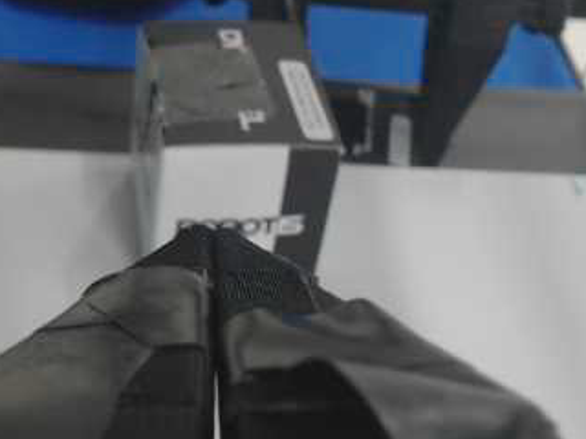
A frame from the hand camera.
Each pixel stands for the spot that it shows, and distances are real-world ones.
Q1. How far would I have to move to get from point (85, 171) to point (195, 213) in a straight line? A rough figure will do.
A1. 7 centimeters

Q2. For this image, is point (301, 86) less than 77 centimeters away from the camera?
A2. Yes

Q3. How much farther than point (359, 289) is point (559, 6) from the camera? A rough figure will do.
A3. 7 centimeters

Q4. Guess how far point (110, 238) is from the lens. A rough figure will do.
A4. 34 centimeters

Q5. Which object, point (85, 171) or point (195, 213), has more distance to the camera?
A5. Point (85, 171)

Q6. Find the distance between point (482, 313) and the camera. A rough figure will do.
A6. 34 centimeters

